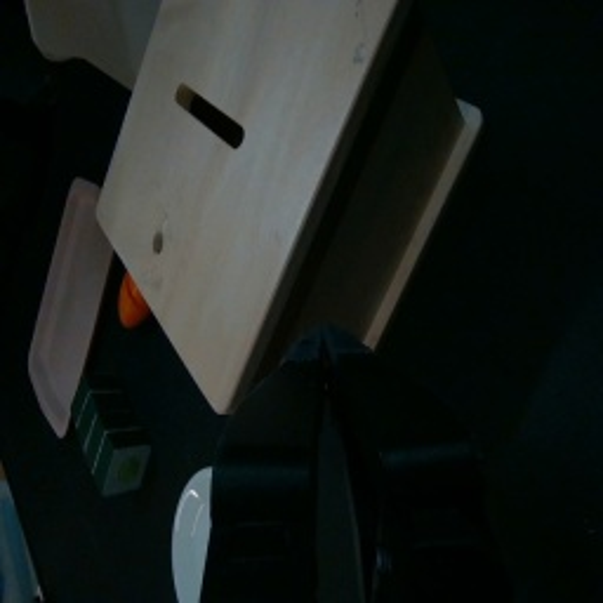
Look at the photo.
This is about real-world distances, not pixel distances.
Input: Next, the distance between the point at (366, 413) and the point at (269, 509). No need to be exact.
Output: About 3 cm
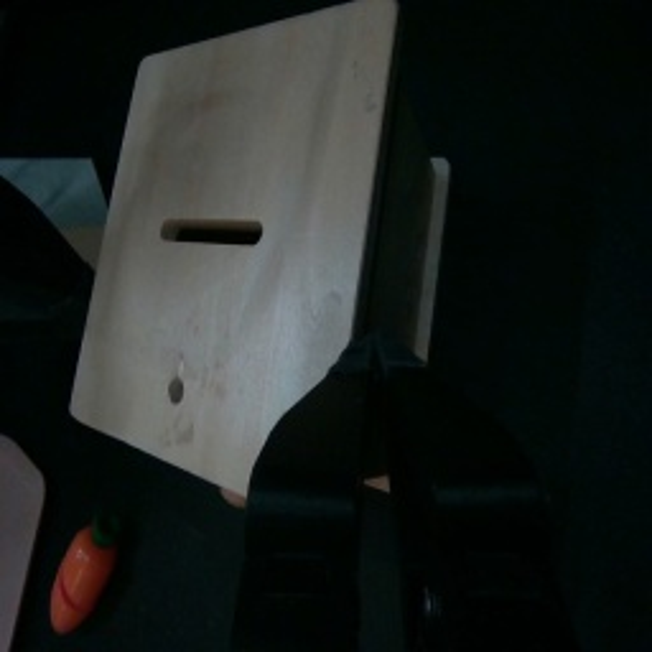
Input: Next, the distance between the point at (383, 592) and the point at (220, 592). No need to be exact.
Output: About 11 cm
